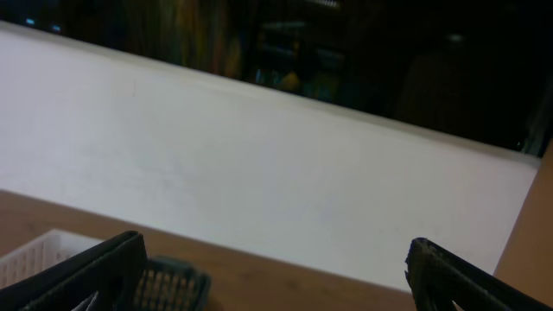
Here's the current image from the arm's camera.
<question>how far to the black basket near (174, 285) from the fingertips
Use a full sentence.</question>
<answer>The black basket near (174, 285) lies roughly 36.7 centimetres from the fingertips.</answer>
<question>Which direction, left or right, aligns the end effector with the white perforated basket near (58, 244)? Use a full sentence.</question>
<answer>Compared with the jaws, the white perforated basket near (58, 244) is off to the left.</answer>
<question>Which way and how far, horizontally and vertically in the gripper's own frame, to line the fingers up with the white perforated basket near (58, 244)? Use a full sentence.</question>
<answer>It's 30.7 centimetres left and 20.8 centimetres down in the gripper's frame.</answer>
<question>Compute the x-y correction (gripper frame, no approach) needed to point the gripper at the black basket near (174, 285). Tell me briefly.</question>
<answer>You'd move 14.4 centimetres left and 26.4 centimetres down.</answer>
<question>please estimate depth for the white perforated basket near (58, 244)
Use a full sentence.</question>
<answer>The distance from the camera to the white perforated basket near (58, 244) is 39.3 centimetres.</answer>
